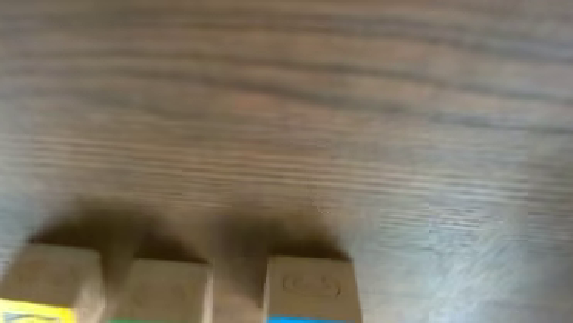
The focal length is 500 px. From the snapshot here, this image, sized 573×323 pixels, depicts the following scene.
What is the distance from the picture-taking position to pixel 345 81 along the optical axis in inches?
5.72

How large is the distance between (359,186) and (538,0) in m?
0.07

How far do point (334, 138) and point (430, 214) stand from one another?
42 millimetres

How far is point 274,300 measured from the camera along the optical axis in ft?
0.52

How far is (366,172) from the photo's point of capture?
0.522 feet

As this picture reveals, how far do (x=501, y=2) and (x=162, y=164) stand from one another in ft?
0.34

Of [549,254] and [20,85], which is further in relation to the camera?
[549,254]

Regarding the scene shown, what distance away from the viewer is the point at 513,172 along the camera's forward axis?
0.16 meters

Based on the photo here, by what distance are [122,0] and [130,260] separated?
9.1 centimetres

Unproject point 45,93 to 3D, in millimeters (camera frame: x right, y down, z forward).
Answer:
(-73, -21, 146)

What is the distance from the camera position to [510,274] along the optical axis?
179 millimetres

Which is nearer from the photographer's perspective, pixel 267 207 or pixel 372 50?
pixel 372 50

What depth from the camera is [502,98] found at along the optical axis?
0.486 feet

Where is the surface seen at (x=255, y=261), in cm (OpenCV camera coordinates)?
(-1.1, 3.6, 17.6)

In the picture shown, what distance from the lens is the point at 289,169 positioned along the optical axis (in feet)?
0.52

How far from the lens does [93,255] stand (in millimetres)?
171

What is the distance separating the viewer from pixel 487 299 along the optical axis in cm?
18.4

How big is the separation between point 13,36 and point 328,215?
0.361 feet

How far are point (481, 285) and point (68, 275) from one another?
0.467 feet

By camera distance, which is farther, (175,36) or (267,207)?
(267,207)

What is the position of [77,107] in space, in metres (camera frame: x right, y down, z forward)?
(-0.064, -0.017, 0.148)
